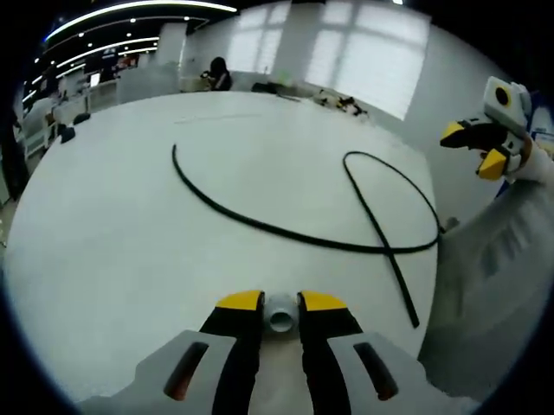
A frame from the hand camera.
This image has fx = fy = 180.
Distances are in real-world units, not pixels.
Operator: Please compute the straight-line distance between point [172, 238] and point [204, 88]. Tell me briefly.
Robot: Straight line: 2890 millimetres.
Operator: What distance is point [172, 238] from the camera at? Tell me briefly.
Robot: Around 144 millimetres.
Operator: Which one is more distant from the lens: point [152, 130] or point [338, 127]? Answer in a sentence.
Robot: My answer is point [338, 127].
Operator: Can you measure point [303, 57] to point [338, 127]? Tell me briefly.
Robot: Somewhere around 2449 millimetres.
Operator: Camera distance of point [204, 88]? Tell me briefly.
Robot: About 2140 millimetres.
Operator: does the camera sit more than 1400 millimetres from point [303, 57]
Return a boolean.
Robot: True
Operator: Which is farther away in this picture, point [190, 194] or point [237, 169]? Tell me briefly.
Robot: Farther: point [237, 169]
